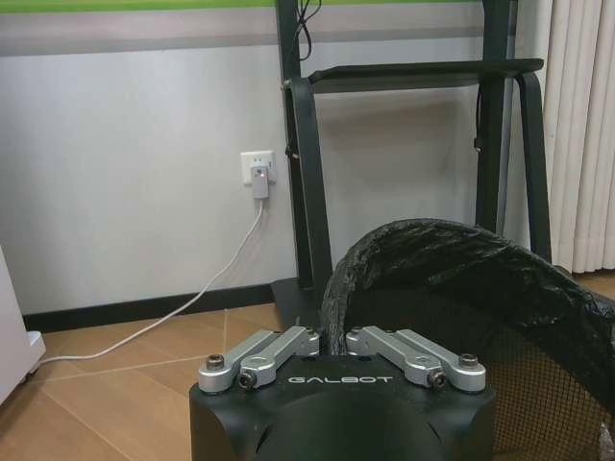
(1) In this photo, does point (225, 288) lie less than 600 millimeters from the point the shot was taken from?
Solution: no
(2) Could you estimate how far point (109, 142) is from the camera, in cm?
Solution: 92 centimeters
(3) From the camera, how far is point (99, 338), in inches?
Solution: 38 inches
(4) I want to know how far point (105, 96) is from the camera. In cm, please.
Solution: 89 centimeters
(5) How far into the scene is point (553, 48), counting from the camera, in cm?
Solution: 91 centimeters
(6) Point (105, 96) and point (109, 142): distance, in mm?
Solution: 107 millimeters
